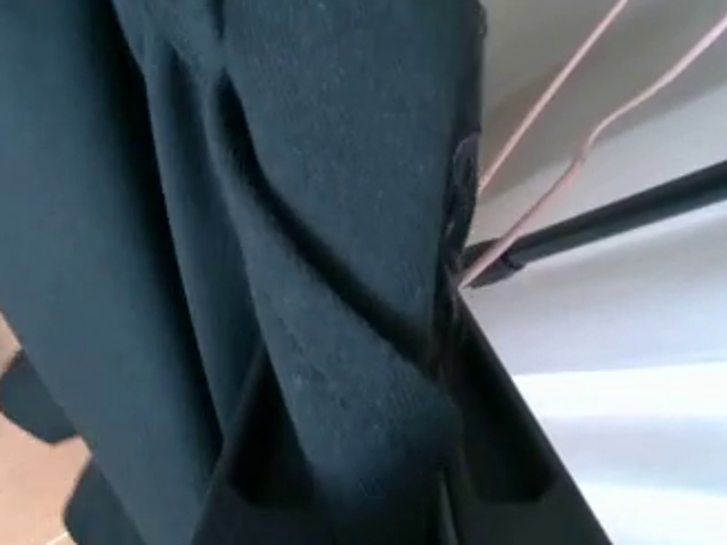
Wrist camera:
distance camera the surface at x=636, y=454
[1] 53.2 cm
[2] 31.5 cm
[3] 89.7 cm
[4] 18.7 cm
[3] 89.7 cm
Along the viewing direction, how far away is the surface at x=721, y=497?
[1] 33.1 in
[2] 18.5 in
[1] 33.1 in
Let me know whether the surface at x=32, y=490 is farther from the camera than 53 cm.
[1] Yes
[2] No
[1] Yes
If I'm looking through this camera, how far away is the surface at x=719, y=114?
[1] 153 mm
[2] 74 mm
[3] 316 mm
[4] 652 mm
[4] 652 mm
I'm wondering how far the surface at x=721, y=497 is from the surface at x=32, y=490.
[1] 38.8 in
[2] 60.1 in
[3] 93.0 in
[1] 38.8 in
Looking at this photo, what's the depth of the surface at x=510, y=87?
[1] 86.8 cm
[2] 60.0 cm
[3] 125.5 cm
[1] 86.8 cm
